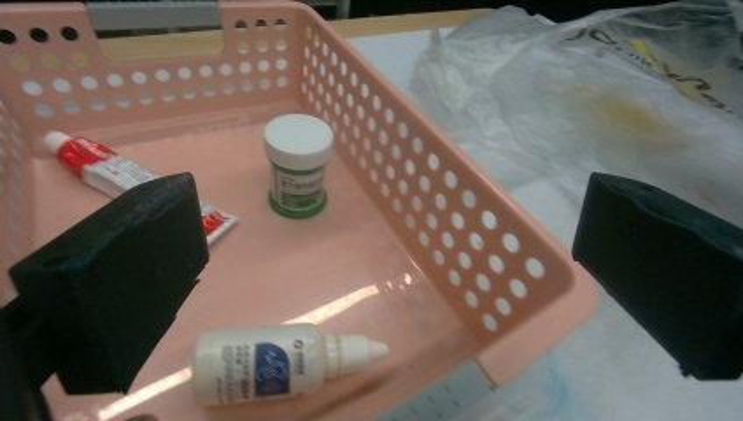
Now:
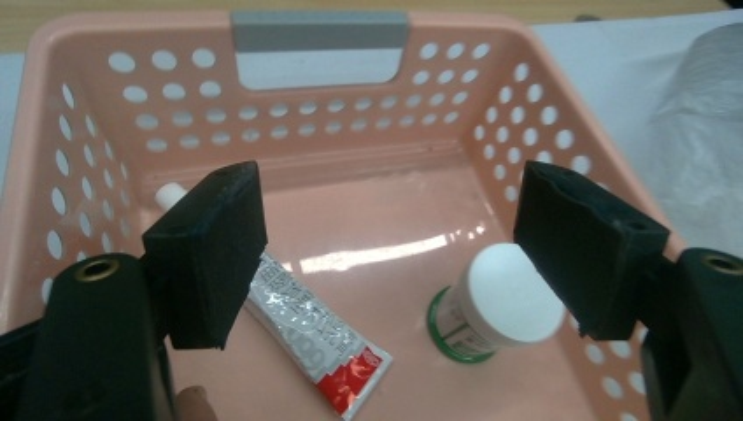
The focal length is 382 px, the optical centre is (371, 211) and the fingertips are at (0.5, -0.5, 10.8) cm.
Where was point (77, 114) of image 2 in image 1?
out of view
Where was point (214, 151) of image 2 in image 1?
[94, 116]
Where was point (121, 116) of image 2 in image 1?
[10, 83]
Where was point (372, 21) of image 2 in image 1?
[190, 4]
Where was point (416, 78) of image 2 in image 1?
[240, 47]
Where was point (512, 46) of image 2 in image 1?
[300, 18]
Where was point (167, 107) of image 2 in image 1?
[47, 75]
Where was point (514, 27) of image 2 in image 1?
[296, 4]
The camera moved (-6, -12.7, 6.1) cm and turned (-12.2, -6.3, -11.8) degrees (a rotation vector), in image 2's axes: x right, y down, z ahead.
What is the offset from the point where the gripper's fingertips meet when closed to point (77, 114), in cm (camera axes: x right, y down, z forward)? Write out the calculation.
Same point in image 1: out of view, so can't triangulate
Depth: about 14.2 cm
Right of the camera: about -11.1 cm
Down from the camera: about -3.6 cm
From the fingertips = (right, down, depth) - fingertips = (-11.1, -3.6, 14.2) - (0.5, -0.5, 10.8) = (-11.6, -3.1, 3.4) cm
Between the fingers? no
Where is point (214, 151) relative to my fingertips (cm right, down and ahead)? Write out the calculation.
Same point in image 1: (94, 116)
Lens distortion: small
With the camera's turn undone = (94, 116) rotated by (12.2, 6.3, 11.8) degrees = (165, -20)
Disparity in y = -20 - 151 = -171 px
Pixels from centre = -20 - 211 = -231 px
Depth = (focal length * move down - pixels from centre * move ahead) / disparity = (382 * (-12.7) - (-231) * 6.1) / (-171) = (-4851.4 - (-1409.1)) / (-171) = -3442.3 / (-171) = 20.1 cm
Right of the camera = (x - centre x) * depth / focal length = (214 - 371) * 20.1 / 382 = -8.3 cm
Down from the camera = (y - centre y) * depth / focal length = (151 - 211) * 20.1 / 382 = -3.2 cm
From the fingertips = (right, down, depth) - fingertips = (-8.3, -3.2, 20.1) - (0.5, -0.5, 10.8) = (-8.8, -2.7, 9.3) cm
Between the fingers? no
